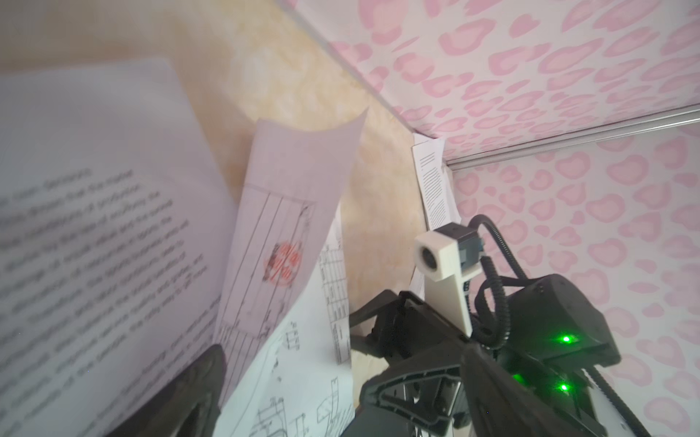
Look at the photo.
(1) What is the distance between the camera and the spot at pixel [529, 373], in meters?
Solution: approximately 0.213 meters
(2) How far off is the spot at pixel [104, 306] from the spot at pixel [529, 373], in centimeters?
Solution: approximately 30.2 centimeters
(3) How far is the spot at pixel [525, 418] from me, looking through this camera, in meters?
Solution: approximately 0.062 meters
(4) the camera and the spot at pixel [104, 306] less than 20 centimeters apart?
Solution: yes
